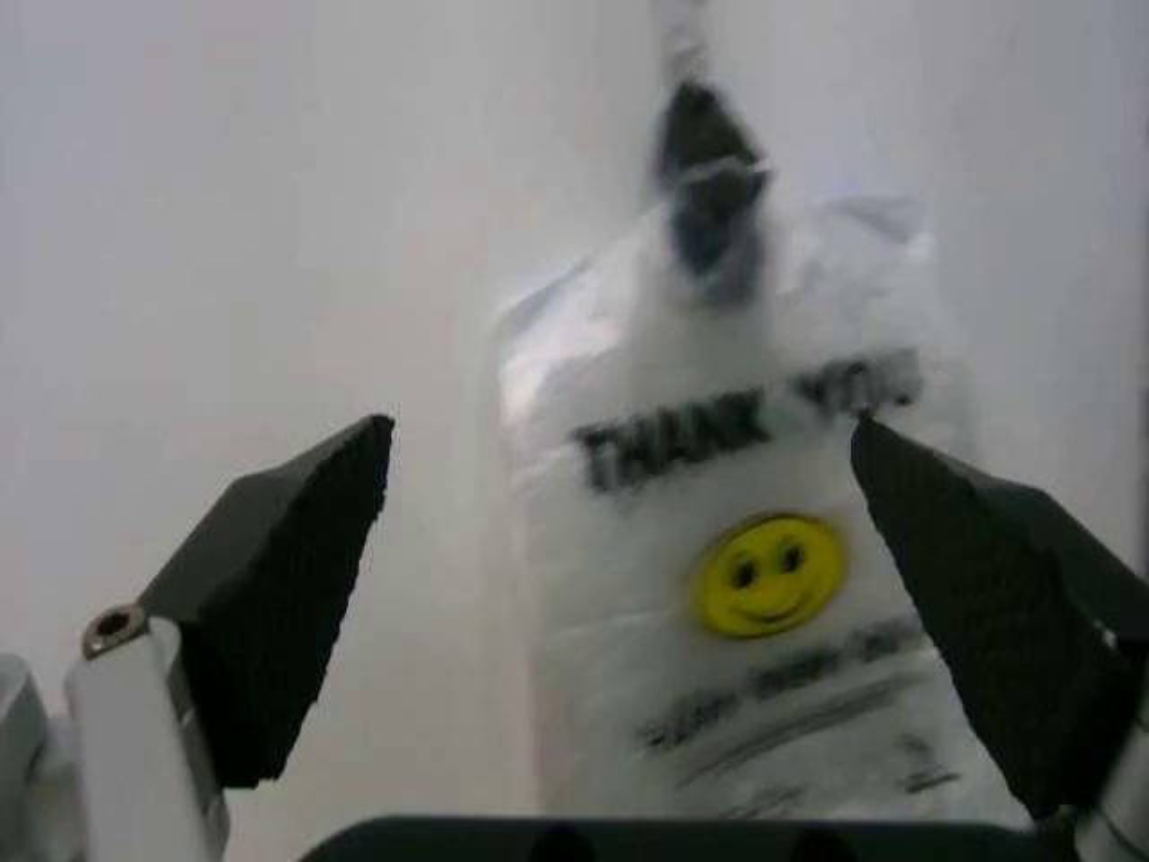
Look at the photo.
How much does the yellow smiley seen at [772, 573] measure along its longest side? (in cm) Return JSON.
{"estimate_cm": 11.2}
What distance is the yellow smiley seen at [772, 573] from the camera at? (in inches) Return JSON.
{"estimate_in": 15.8}
